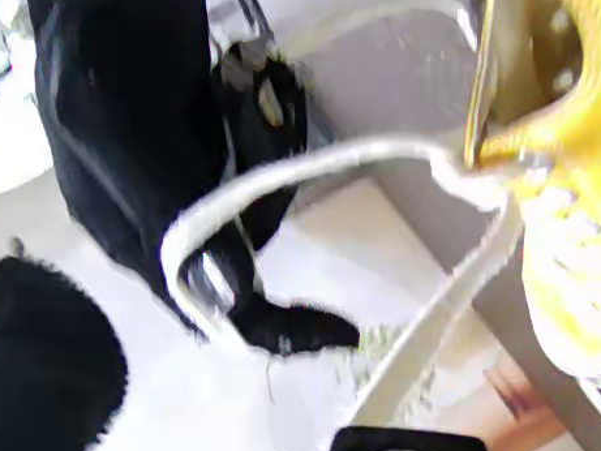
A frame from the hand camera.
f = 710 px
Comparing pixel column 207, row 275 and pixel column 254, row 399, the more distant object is pixel column 254, row 399.
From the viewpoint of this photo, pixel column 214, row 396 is 681mm away.
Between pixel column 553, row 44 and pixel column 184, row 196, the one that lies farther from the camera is pixel column 184, row 196.
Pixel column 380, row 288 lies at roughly 713mm from the camera.
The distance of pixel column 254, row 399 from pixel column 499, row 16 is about 546mm.
